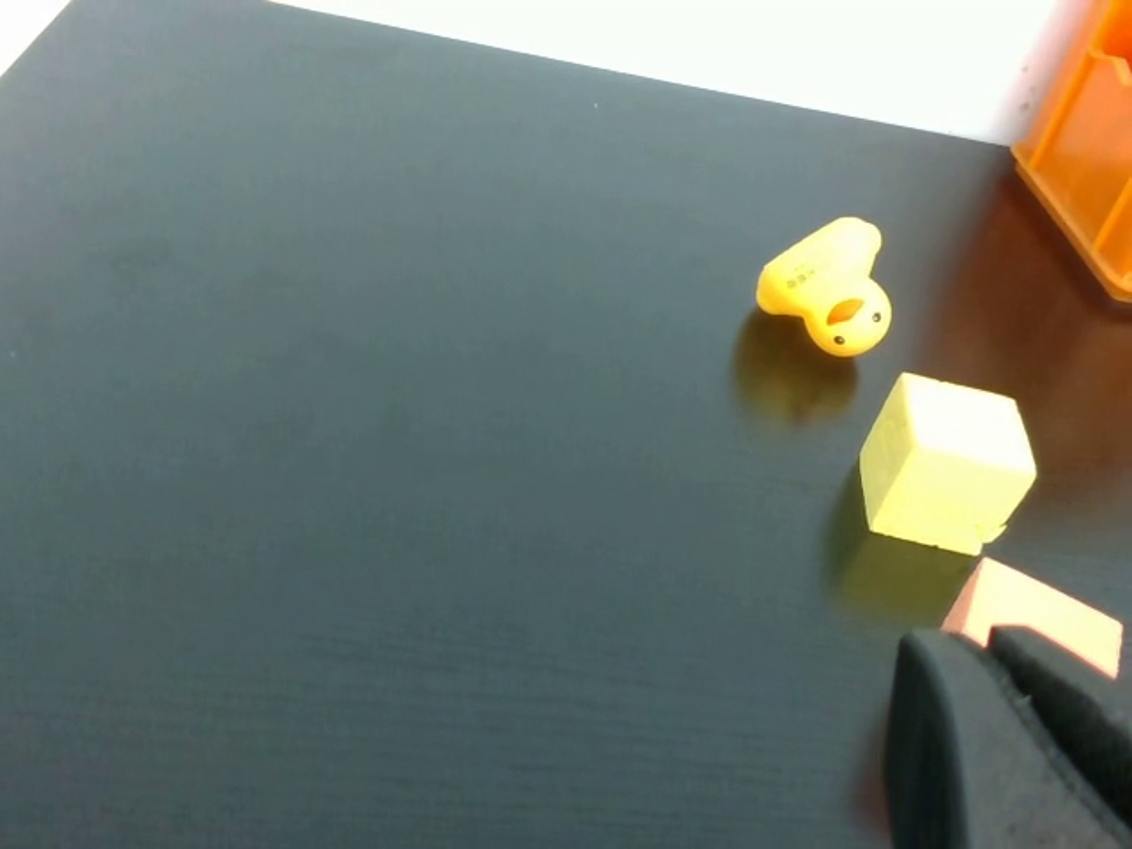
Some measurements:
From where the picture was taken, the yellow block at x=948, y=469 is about 303 mm away.
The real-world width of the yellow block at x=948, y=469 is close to 52 mm.
